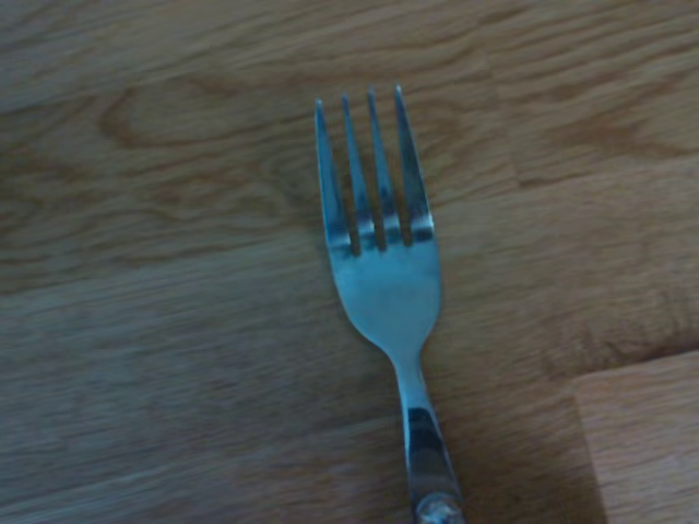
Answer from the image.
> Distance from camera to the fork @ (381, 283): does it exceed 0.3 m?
no
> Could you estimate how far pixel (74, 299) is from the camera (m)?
It's 0.164 m away.
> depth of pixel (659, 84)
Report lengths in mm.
174 mm, roughly.
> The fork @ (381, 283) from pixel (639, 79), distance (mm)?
88 mm or so.
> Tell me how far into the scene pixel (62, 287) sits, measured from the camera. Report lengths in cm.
Its depth is about 16.4 cm.
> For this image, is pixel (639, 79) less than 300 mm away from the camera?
yes
